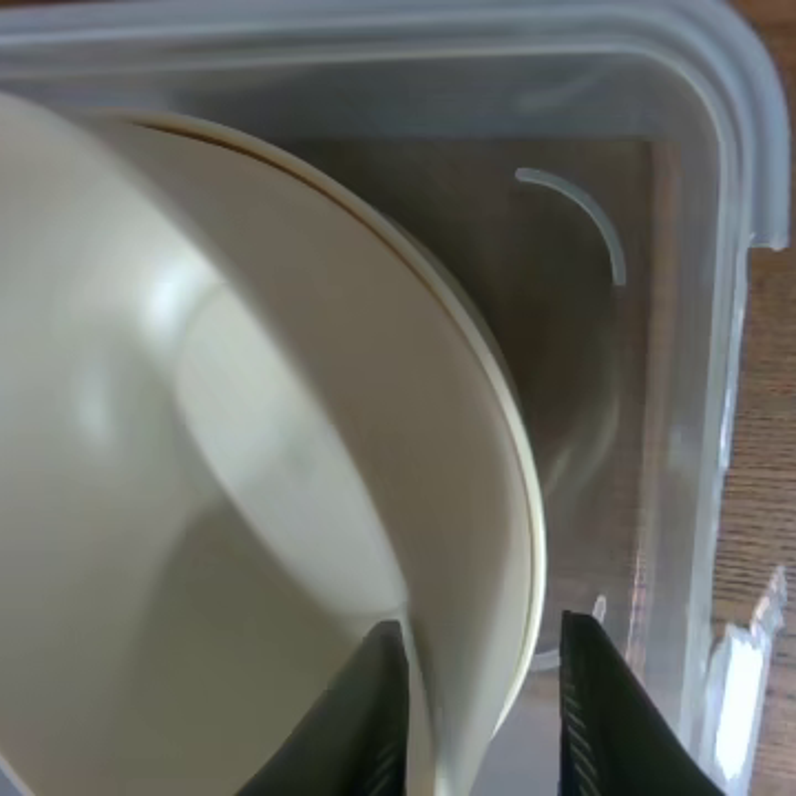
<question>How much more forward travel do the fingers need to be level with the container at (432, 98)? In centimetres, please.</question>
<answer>12.4 centimetres</answer>
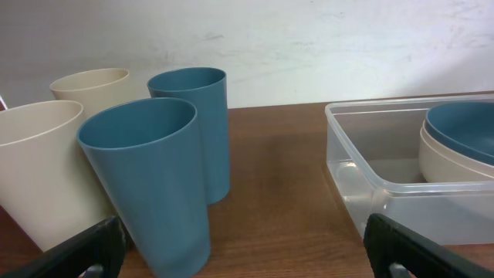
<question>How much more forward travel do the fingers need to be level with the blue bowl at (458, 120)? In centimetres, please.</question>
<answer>26.6 centimetres</answer>
